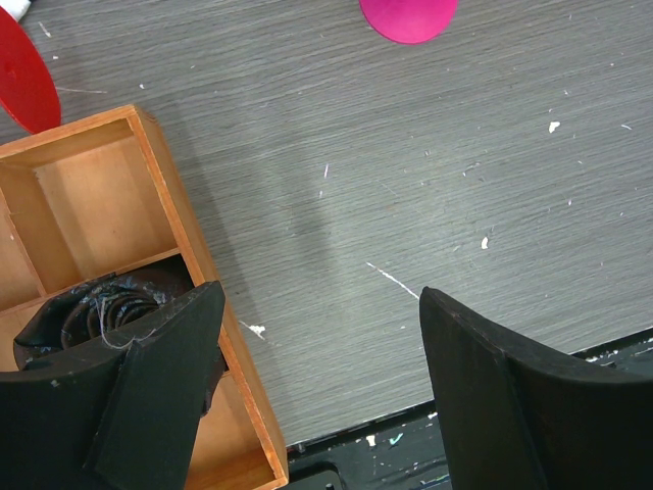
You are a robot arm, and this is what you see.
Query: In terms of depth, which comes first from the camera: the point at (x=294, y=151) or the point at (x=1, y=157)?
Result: The point at (x=1, y=157)
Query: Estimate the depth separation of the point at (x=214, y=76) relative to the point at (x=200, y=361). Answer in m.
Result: 0.152m
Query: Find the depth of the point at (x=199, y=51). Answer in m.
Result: 0.270m
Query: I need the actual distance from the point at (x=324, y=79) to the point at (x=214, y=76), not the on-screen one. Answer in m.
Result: 0.077m
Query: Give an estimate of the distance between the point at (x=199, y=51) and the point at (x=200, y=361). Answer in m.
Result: 0.230m
